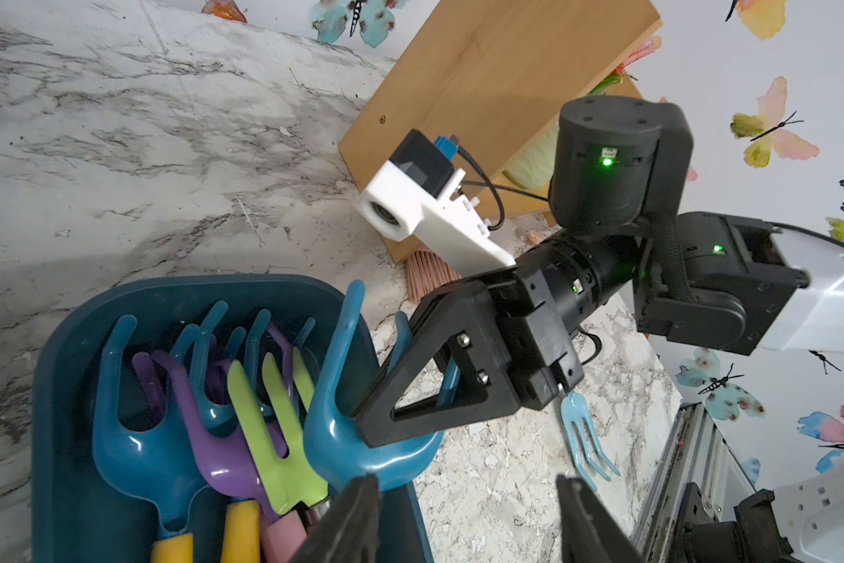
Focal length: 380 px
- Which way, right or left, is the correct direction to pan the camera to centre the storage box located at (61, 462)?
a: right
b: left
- b
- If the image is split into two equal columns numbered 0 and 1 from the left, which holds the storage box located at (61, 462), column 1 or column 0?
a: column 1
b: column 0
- b
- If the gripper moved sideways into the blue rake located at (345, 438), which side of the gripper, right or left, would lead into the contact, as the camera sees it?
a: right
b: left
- b
